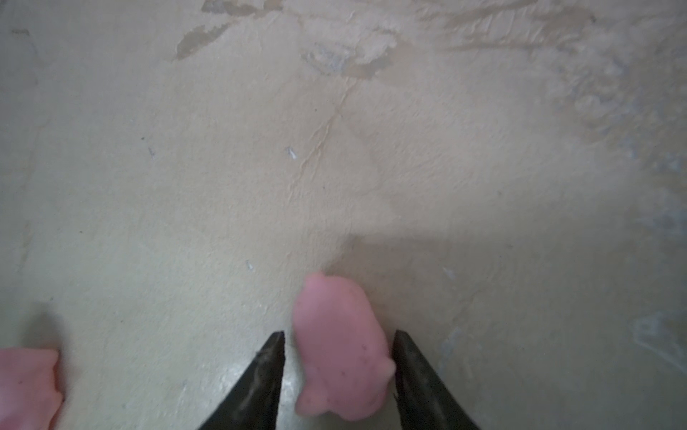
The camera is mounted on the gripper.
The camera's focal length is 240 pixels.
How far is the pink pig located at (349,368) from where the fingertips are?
I estimate 1.5 centimeters.
